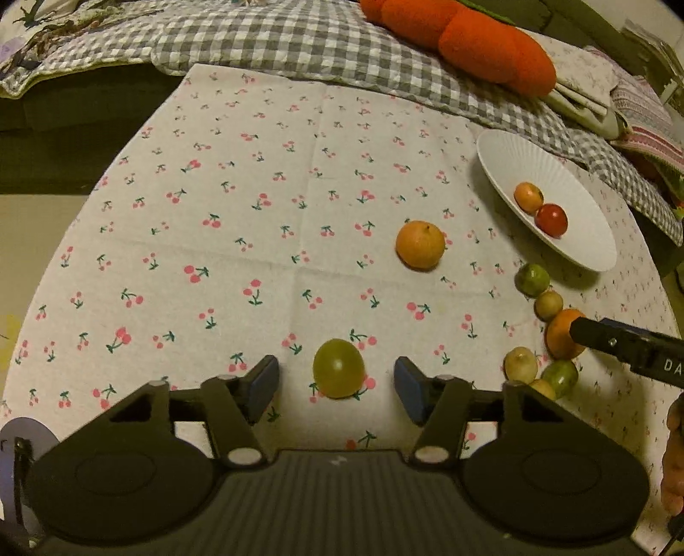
If someone viewed this photo upside down, would the green grape-like fruit @ 338,374 look higher than the small orange @ 420,244 to them? Answer: yes
A robot must reject the incorrect claim about distance to the camera. Which does it reject: the small orange @ 420,244 is nearer or the green grape-like fruit @ 338,374 is nearer? Answer: the small orange is nearer
